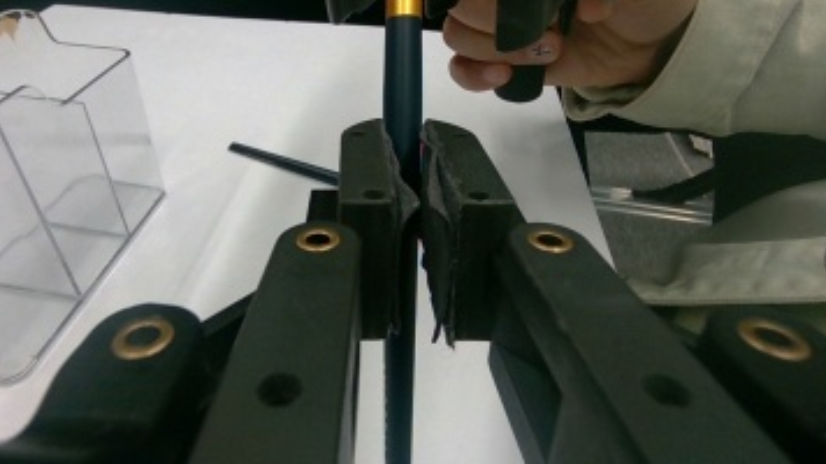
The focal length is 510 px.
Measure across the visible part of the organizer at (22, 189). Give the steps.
True size ~ 16.4 cm
Edge pixels: (20, 12), (20, 377)
Apparent size = 377 - 12 = 365 px
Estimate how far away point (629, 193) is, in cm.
165.8
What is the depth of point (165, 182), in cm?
30.1
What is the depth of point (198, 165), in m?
0.31
